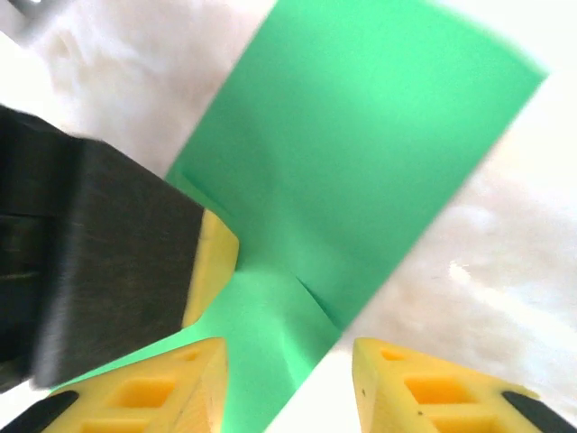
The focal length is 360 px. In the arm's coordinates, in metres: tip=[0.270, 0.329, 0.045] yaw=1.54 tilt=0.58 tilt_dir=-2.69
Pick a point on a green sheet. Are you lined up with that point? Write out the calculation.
Green sheet: pixel (359, 108)
Going straight down, the gripper lands at: (318, 323)
Gap right in the picture ≈ 0.016 m
Gap up in the picture ≈ 0.076 m
Picture right, in the arm's axes = (cos(yaw), sin(yaw)) = (cos(1.54), sin(1.54)) = (0.031, 1.000)
Picture up, in the arm's axes = (-sin(yaw), cos(yaw)) = (-1.000, 0.031)
Move = gap right · picture right + gap up · picture up = 0.016 · (0.031, 1.000) + 0.076 · (-1.000, 0.031) = (-0.076, 0.018) m
Target = tip + move = (0.270, 0.329) + (-0.076, 0.018) = (0.194, 0.347) m
Length of the move = √((-0.076)² + 0.018²) = 0.078 m
Lined up (within 0.02 m)? 0.078 ≥ 0.02, so no
